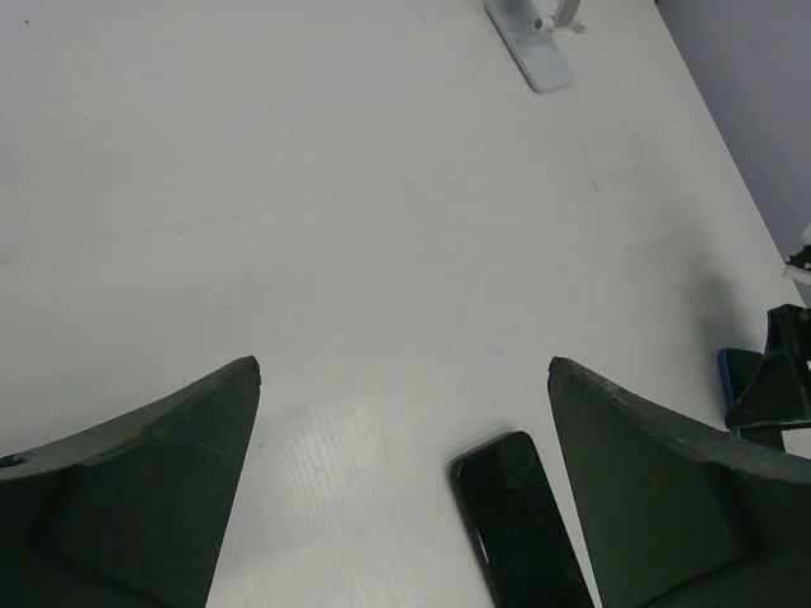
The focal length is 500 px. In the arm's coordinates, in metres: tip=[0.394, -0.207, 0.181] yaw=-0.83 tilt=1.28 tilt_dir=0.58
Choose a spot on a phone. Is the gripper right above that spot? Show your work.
Phone: pixel (516, 531)
Where the gripper would land: (276, 429)
Gap right in the picture ≈ 0.163 m
Gap up in the picture ≈ -0.059 m
Picture right, in the arm's axes = (cos(yaw), sin(yaw)) = (cos(-0.83), sin(-0.83)) = (0.675, -0.738)
Picture up, in the arm's axes = (-sin(yaw), cos(yaw)) = (0.738, 0.675)
Move = gap right · picture right + gap up · picture up = 0.163 · (0.675, -0.738) + (-0.059) · (0.738, 0.675) = (0.066, -0.160) m
Goal = tip + move = (0.394, -0.207) + (0.066, -0.160) = (0.460, -0.367) m
Length of the move = √(0.066² + (-0.160)²) = 0.173 m
Lined up (within 0.02 m)? 0.173 ≥ 0.02, so no
